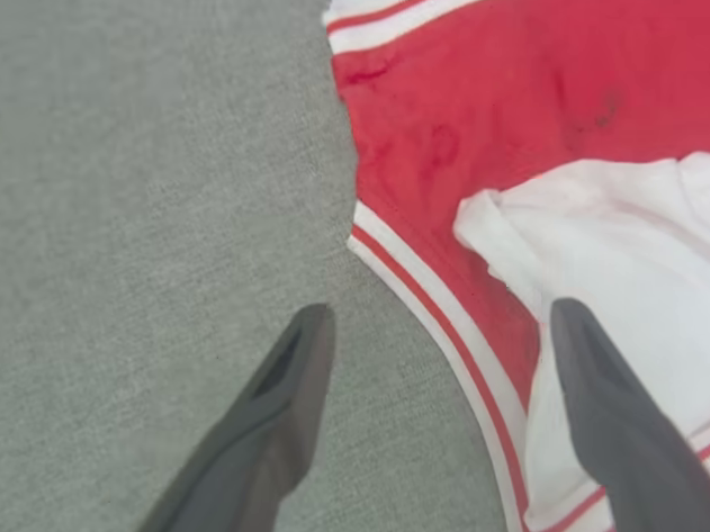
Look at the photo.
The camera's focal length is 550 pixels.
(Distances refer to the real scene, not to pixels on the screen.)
The Euclidean distance from point 468,441 to point 272,485 measures 115 millimeters.
In camera coordinates, point 643,465 has a depth of 66 millimeters.
From the viewpoint of this photo, point 468,441 is 180 millimeters away.
